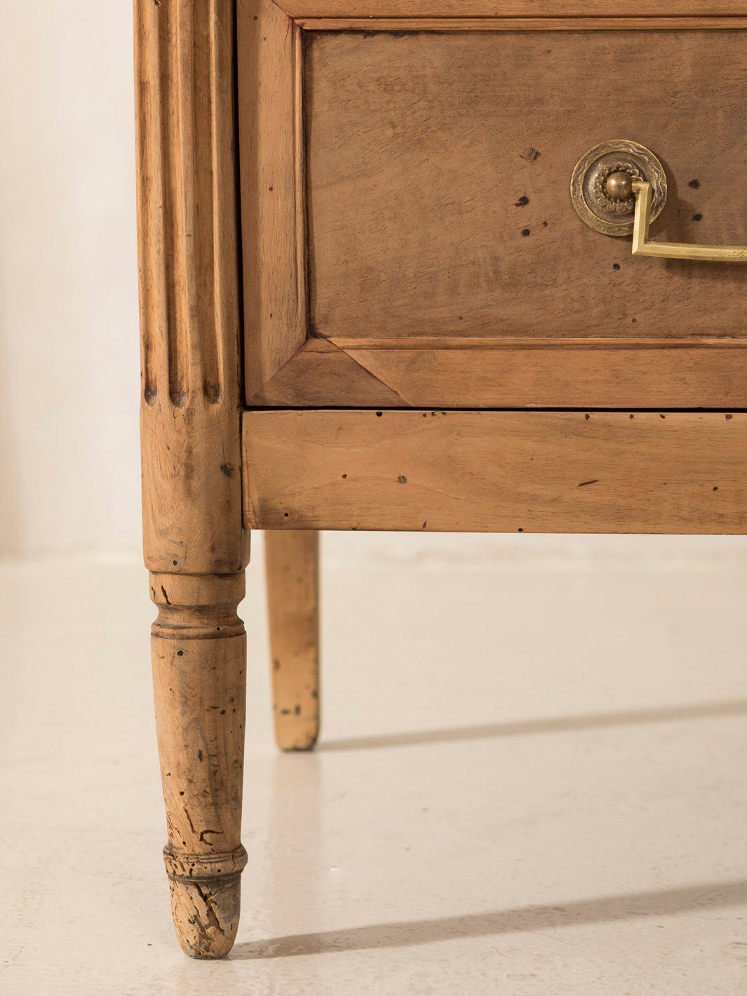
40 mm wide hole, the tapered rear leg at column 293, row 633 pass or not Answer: yes
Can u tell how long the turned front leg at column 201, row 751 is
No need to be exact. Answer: 175 mm
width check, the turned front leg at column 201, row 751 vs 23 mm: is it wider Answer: yes
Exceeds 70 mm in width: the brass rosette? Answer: no
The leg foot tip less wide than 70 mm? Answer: yes
